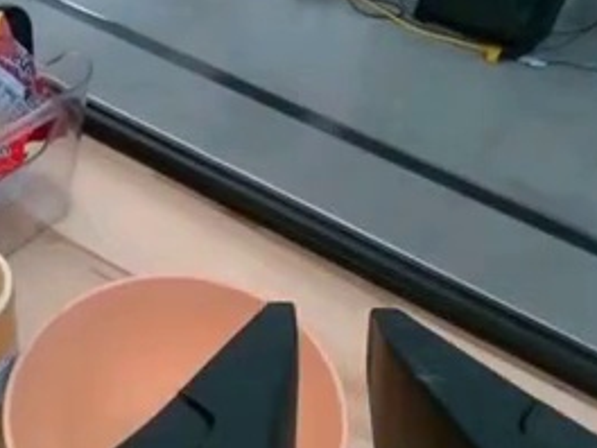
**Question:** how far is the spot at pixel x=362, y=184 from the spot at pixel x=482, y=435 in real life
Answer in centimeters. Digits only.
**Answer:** 198.4

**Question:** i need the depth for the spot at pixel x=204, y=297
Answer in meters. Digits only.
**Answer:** 0.379

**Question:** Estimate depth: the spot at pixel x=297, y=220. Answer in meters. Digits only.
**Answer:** 0.521

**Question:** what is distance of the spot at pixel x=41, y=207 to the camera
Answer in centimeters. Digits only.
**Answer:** 47.5

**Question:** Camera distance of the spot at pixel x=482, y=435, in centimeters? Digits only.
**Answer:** 6.7

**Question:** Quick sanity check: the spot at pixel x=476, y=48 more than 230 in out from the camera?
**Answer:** No.

